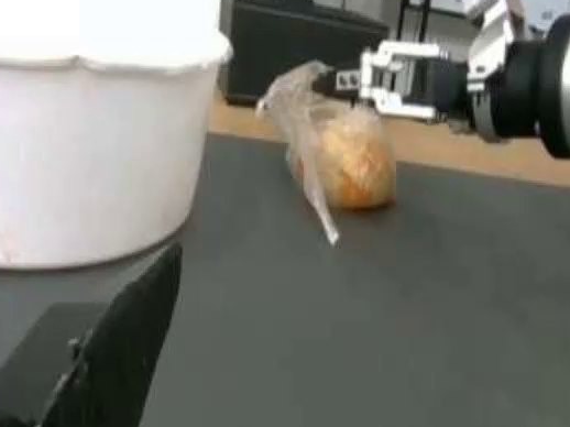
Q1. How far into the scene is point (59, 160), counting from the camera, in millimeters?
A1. 274

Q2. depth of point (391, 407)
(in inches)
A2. 9.6

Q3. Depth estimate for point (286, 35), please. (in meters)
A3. 0.663

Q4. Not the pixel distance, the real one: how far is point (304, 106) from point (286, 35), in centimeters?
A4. 25.4

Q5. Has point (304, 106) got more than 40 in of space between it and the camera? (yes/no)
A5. no

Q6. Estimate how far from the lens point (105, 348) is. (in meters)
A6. 0.096

